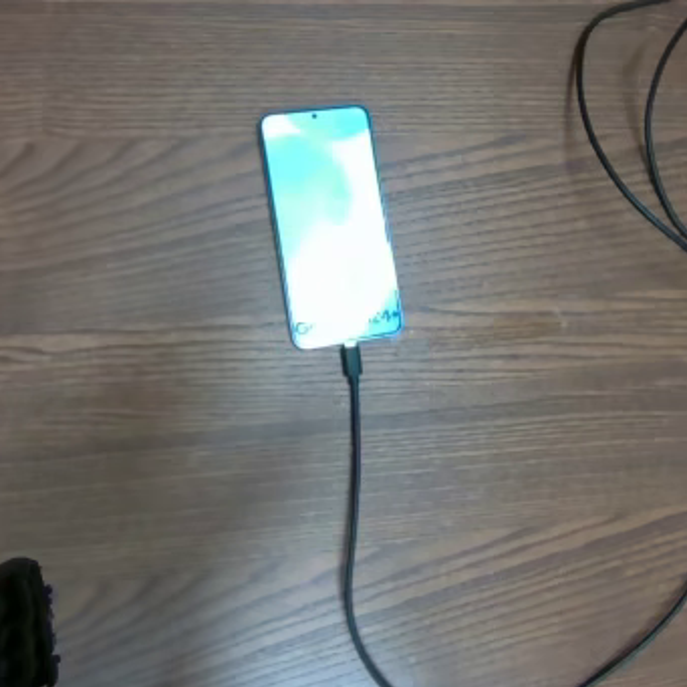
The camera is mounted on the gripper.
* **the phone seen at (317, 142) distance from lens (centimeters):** 44
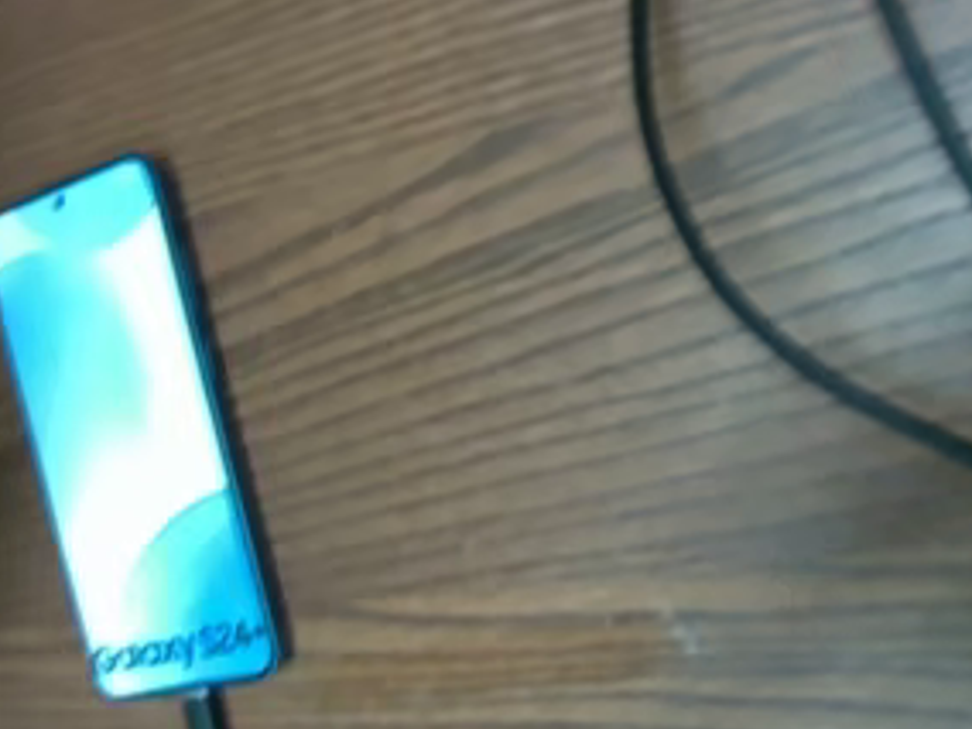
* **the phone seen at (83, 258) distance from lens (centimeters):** 33
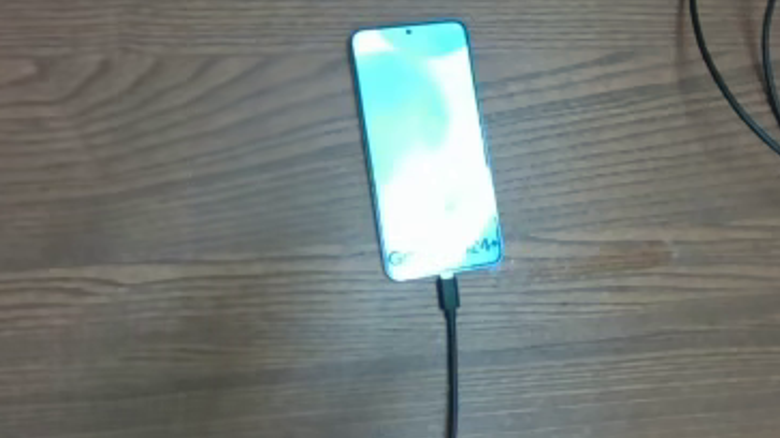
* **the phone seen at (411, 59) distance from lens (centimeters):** 44
